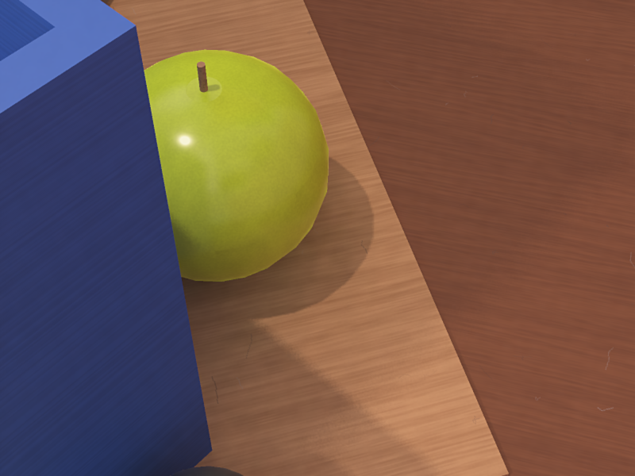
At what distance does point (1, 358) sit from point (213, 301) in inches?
5.72

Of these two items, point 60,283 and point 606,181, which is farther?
point 606,181

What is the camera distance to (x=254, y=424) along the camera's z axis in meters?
0.324

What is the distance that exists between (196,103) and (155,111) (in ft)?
0.041

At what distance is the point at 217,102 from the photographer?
0.311m

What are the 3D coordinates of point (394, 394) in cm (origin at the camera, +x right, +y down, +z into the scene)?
(2.4, 5.0, 33.0)

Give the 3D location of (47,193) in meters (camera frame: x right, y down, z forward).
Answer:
(-0.049, -0.008, 0.191)

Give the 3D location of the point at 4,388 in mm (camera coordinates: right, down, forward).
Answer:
(-65, 31, 216)

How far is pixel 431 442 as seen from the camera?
32.1 centimetres

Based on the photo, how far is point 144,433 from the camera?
0.277 metres

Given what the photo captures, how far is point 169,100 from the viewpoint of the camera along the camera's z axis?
312 millimetres

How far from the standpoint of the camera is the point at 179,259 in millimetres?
320

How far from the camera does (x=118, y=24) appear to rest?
18.3 centimetres

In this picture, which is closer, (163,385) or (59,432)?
(59,432)

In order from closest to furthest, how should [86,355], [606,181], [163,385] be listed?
[86,355], [163,385], [606,181]

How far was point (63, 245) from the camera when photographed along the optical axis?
0.203 metres

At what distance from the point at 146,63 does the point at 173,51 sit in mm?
12

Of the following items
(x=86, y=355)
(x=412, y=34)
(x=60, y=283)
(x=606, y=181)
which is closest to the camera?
(x=60, y=283)

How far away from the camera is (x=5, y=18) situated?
0.197 m

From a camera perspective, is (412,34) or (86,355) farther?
(412,34)

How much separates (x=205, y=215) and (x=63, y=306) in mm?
97

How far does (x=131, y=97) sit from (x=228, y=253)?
0.421 feet

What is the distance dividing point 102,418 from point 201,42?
0.213m
